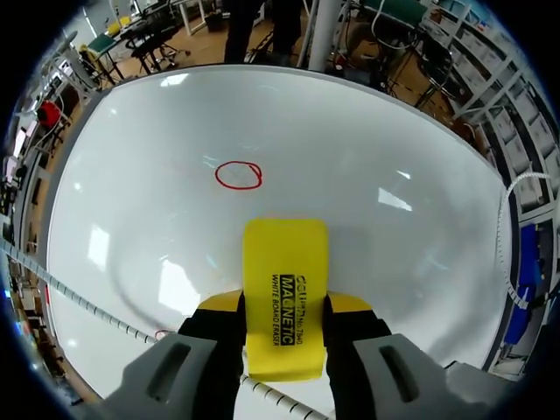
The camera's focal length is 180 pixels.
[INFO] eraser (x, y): column 284, row 281
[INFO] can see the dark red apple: no
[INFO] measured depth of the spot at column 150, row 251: 12.3 centimeters
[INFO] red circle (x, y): column 238, row 175
